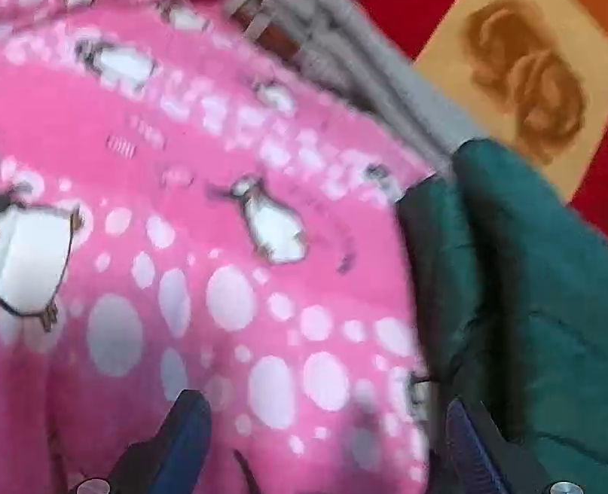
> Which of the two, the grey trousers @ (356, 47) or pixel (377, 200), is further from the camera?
The grey trousers @ (356, 47) sits farther back.
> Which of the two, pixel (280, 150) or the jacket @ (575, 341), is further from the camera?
Pixel (280, 150) sits farther back.
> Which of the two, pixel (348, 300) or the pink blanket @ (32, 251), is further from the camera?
Pixel (348, 300) sits farther back.
